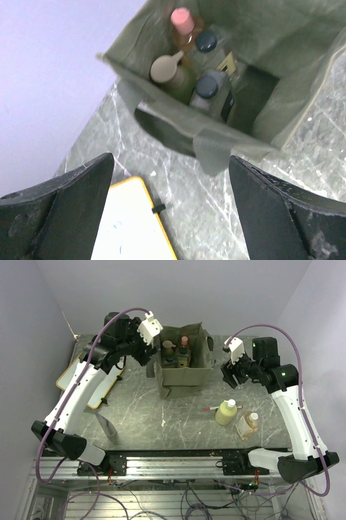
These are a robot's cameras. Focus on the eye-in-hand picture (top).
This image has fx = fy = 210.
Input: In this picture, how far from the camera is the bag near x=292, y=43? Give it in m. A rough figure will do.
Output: Somewhere near 0.36m.
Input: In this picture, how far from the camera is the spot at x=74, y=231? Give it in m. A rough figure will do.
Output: Somewhere near 0.09m.
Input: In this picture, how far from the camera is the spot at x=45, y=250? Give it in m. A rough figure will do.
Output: Somewhere near 0.07m.
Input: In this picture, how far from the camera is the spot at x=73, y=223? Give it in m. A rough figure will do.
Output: Somewhere near 0.09m.
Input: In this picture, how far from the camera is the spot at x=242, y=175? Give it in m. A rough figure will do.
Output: Somewhere near 0.12m.
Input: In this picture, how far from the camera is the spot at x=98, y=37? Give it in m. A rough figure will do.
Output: Somewhere near 0.51m.
